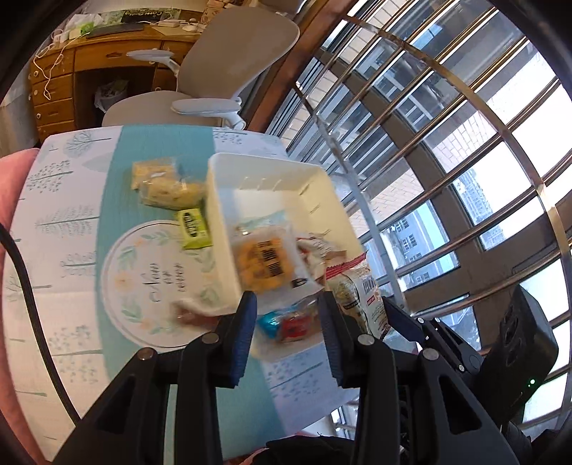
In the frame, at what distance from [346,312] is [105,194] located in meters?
0.41

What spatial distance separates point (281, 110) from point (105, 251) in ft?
2.95

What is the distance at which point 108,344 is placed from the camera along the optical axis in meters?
0.20

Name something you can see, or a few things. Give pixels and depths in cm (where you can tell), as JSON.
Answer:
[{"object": "small green packet", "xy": [194, 228], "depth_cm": 33.0}, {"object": "bench", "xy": [150, 150], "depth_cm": 36.9}, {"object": "small blue-and-red wrapped snack", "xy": [286, 324], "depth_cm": 30.4}, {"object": "white bin", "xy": [228, 214], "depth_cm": 39.1}, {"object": "barred window", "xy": [447, 150]}]

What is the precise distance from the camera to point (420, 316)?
0.39 meters

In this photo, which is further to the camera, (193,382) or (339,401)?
(339,401)

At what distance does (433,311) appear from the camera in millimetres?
372

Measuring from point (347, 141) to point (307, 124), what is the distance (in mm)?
198

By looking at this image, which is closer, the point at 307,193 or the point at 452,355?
the point at 452,355

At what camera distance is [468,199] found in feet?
1.11

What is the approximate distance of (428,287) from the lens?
40.1 centimetres

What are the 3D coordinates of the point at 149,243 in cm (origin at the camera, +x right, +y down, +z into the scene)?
(-21.0, 0.1, 29.8)

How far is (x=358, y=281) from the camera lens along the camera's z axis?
0.16m

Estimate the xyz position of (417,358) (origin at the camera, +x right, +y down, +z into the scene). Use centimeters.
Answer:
(5.1, 4.4, 6.4)

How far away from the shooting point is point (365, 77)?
48.8 cm

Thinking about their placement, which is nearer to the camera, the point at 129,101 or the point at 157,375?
the point at 157,375

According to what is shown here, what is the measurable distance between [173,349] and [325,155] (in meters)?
0.64

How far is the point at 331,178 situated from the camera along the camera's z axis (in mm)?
630
